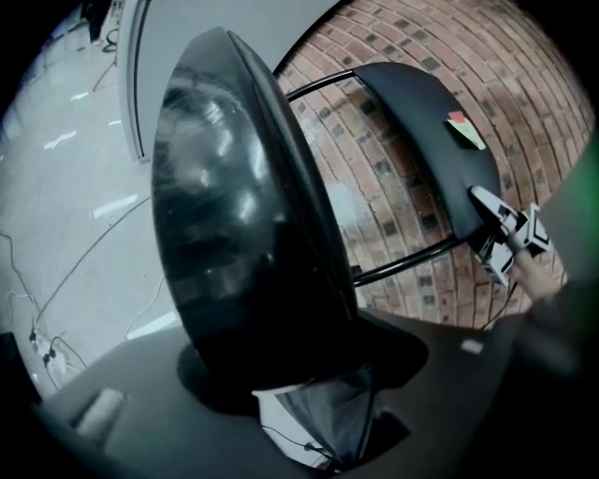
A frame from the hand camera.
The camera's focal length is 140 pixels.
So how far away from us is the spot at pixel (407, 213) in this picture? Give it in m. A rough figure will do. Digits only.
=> 0.27
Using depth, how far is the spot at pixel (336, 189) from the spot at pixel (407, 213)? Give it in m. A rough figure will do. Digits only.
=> 0.19
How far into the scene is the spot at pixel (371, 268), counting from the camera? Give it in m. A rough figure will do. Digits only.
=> 0.37
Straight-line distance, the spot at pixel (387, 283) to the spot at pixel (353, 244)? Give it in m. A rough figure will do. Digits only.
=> 0.14
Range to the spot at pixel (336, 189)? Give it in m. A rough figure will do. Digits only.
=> 0.38
